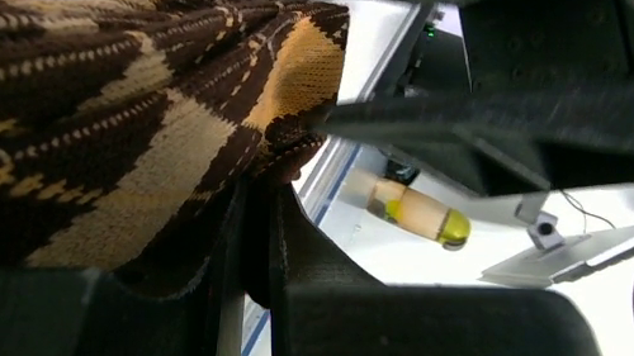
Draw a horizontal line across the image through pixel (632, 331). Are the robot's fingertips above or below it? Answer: above
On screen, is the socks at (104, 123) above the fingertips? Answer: yes
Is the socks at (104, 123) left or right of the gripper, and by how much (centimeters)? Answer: 1.7cm to the left
